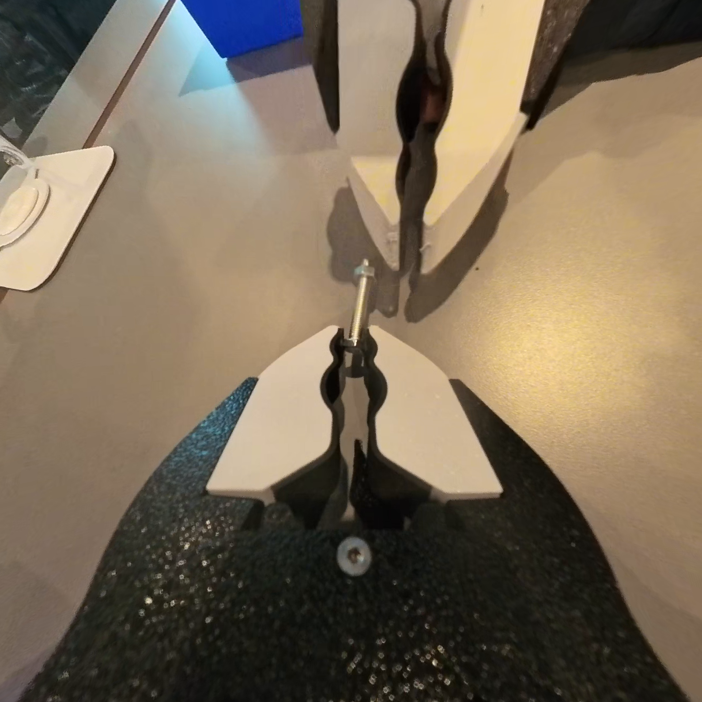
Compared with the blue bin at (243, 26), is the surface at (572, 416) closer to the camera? yes
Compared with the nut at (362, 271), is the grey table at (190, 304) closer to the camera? no
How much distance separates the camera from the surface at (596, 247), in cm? approx. 13.0 cm
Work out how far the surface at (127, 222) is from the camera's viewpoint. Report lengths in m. approx. 0.258 m
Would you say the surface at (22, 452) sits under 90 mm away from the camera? no
